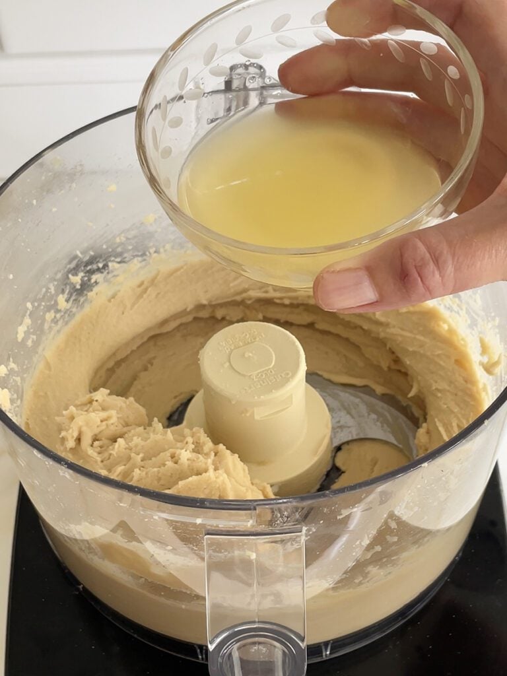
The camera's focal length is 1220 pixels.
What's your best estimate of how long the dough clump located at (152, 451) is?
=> 7.5cm
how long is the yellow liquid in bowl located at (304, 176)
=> 7.6cm
